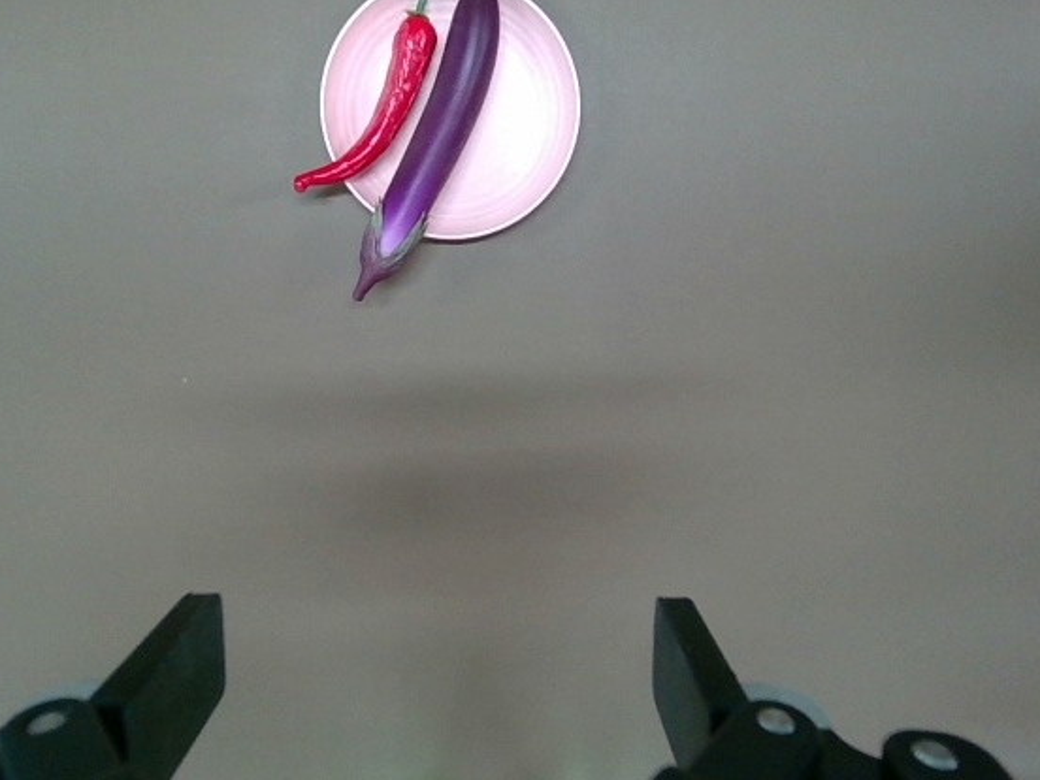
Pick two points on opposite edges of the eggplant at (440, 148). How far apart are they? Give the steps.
Actual size ≈ 3.6 cm
Edge pixels: (413, 138), (458, 156)
Size in the image = √((458 - 413)² + (156 - 138)²) = 48 px
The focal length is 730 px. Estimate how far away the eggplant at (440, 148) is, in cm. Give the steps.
Distance from the camera = focal length × actual size / size in the image = 730 × 3.6 / 48 = 54.8 cm
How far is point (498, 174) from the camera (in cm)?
57.8
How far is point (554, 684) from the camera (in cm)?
65.7
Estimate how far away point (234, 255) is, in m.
0.593
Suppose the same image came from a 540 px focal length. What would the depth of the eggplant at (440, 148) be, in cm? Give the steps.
Distance from the camera = focal length × actual size / size in the image = 540 × 3.6 / 48 = 40.5 cm
